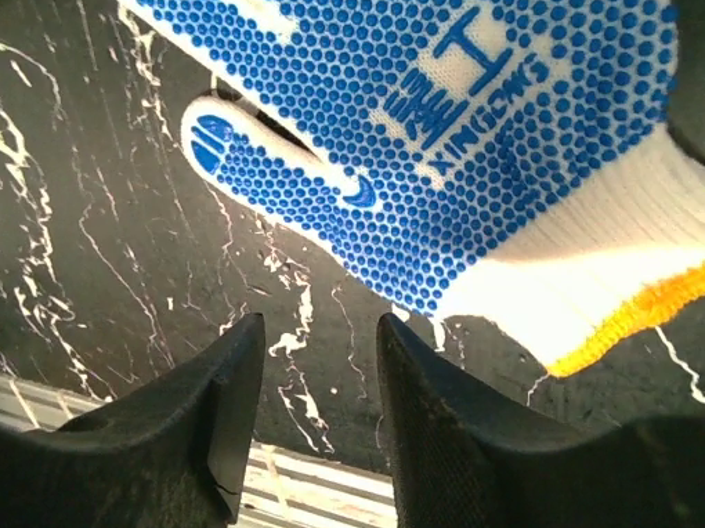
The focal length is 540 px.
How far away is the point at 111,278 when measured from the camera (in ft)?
0.852

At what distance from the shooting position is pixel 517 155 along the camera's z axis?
0.143m

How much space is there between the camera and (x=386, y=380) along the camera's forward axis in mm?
129

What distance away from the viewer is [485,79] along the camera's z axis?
0.138 m

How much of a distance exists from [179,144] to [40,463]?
17.3cm

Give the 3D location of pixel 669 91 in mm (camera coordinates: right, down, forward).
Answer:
(77, -42, 133)

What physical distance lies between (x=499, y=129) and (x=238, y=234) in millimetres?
111

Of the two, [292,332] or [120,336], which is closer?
[292,332]

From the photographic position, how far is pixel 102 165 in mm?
219

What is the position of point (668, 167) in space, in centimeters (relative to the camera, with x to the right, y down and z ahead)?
(7.8, -2.4, 13.6)

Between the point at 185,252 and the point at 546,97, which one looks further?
the point at 185,252

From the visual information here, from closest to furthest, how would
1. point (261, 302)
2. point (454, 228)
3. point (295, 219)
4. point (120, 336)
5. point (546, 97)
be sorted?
point (546, 97), point (454, 228), point (295, 219), point (261, 302), point (120, 336)

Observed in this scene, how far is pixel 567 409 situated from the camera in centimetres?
20.0

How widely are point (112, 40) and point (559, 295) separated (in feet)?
0.556

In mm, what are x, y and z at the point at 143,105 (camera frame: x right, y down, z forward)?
(-77, -58, 194)

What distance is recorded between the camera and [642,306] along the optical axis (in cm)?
15.5

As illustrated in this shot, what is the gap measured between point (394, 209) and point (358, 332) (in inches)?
2.68

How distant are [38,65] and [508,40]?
0.176 m

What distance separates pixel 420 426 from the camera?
85mm

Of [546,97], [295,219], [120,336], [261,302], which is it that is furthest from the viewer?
[120,336]

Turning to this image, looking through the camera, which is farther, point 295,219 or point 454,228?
point 295,219

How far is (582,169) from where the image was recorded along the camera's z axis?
5.46 inches

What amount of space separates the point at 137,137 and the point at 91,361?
167 millimetres
